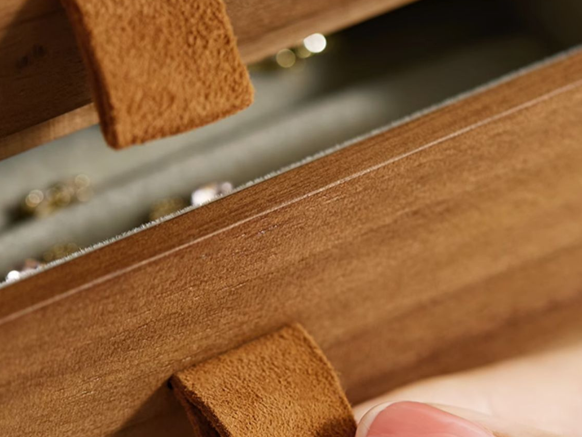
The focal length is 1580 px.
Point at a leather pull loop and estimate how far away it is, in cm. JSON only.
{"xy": [155, 37], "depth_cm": 15.7}
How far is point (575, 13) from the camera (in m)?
0.201
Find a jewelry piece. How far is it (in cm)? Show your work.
Location: (292, 54)
Edge pixels: (252, 71), (326, 40)
Size in the image = √((326 − 252)² + (71 − 40)²) = 80 px
Actual size ≈ 1.1 cm
Distance from the camera = focal length × actual size ÷ size in the image = 1580 × 1.1 ÷ 80 = 21.7 cm
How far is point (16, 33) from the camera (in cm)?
15.8
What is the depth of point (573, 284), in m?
0.195
